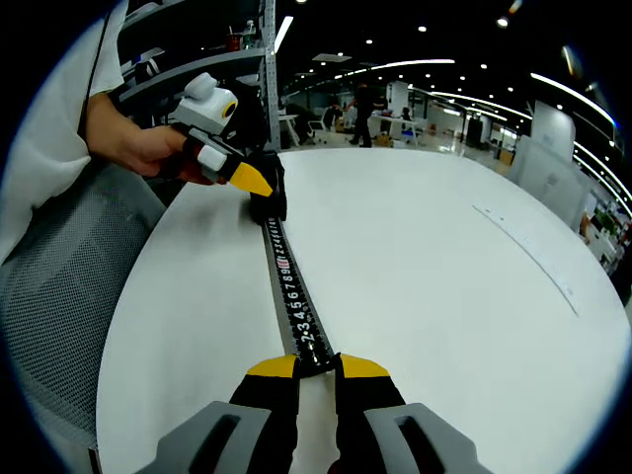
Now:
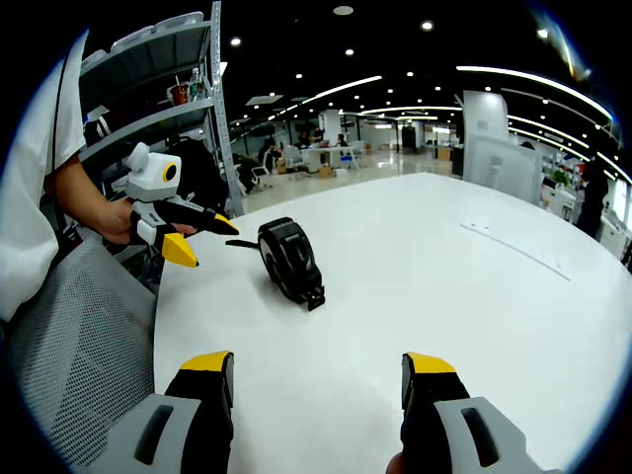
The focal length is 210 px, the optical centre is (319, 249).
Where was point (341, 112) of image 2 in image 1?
[410, 86]
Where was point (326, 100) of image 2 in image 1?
[396, 71]
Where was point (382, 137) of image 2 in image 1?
[448, 122]
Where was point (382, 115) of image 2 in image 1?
[452, 100]
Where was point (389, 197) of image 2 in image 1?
[414, 166]
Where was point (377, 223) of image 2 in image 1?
[382, 183]
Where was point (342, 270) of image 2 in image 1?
[316, 210]
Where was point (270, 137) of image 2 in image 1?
[334, 95]
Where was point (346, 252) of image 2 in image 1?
[332, 197]
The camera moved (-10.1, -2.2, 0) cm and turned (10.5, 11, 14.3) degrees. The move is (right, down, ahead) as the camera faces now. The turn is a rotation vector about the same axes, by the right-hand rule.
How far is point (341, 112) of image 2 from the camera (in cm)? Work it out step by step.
In image 1: (410, 86)
Lens distortion: too large to triangulate
Estimated depth ≈ 501.0 cm
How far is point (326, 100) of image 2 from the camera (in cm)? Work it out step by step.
In image 1: (396, 71)
Lens distortion: too large to triangulate
Estimated depth ≈ 489.8 cm
